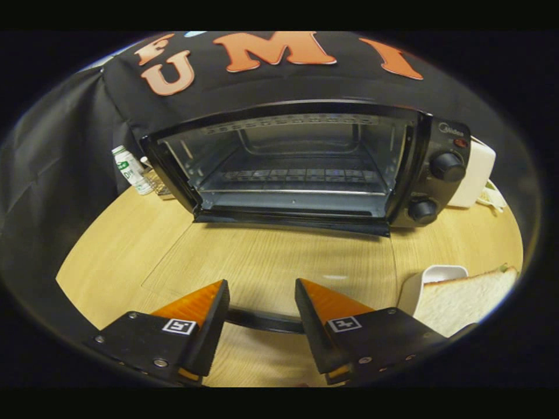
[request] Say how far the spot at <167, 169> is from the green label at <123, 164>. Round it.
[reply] 33 centimeters
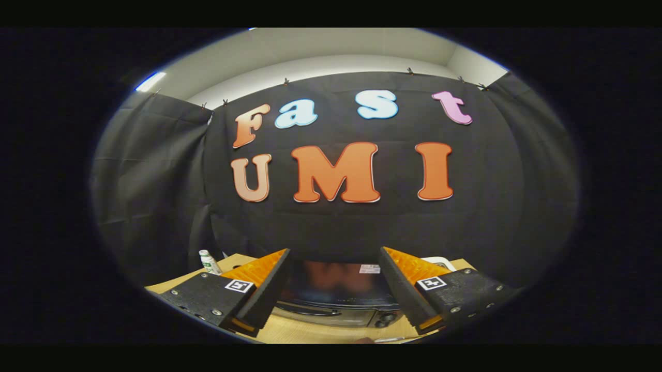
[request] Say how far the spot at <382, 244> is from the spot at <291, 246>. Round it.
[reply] 43 centimeters
